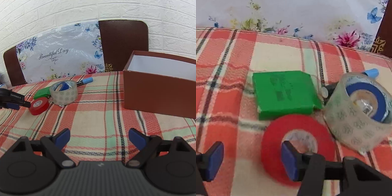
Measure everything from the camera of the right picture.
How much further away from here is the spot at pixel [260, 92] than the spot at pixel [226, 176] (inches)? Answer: About 1.9 inches.
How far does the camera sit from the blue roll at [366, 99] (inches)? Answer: About 8.0 inches.
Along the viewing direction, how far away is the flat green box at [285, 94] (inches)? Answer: About 8.1 inches.
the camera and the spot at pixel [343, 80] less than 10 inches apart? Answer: Yep.
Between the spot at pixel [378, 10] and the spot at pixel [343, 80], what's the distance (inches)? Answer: About 9.5 inches.
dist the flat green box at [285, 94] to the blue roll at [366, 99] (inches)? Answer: About 3.6 inches.
